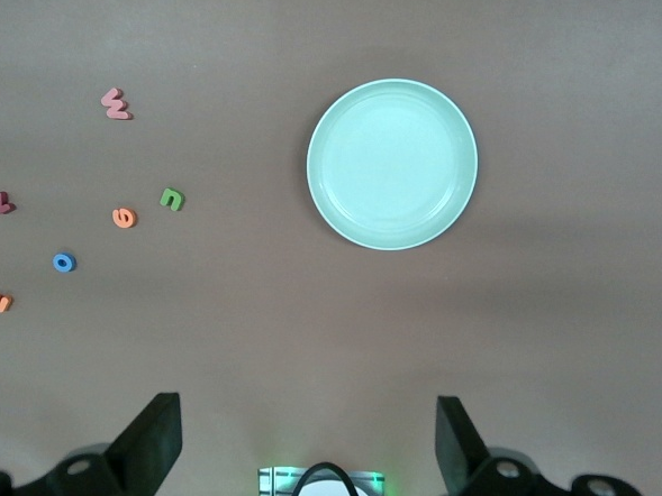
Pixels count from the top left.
The point at x=388, y=131 sits 51.3 centimeters from the camera.
Seen from the camera, the point at x=423, y=412 lies at a depth of 63.8 centimeters.
Going straight from the point at x=434, y=95 to the point at x=304, y=412 covers 47.2 centimeters.
Checking the point at x=304, y=412 against the point at x=135, y=475, the one with less depth is the point at x=135, y=475.
The vector from the point at x=423, y=412 to the point at x=388, y=131 has a length of 40.7 centimeters.
